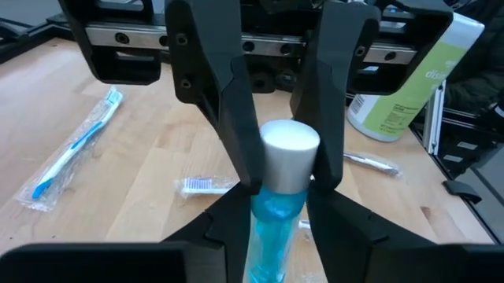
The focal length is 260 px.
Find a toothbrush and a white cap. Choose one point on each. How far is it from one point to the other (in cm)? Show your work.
Toothbrush: pixel (114, 95), depth ~ 35.7 cm
White cap: pixel (291, 138), depth ~ 9.0 cm
Gap across the image ~ 22.0 cm
Depth gap = 35.7 - 9.0 = 26.7 cm
Straight-line distance = sqrt(gap across the image**2 + depth gap**2) = sqrt(22.0**2 + 26.7**2) = 34.6 cm
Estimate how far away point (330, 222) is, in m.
0.080
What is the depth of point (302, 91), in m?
0.123
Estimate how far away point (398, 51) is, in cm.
14.1
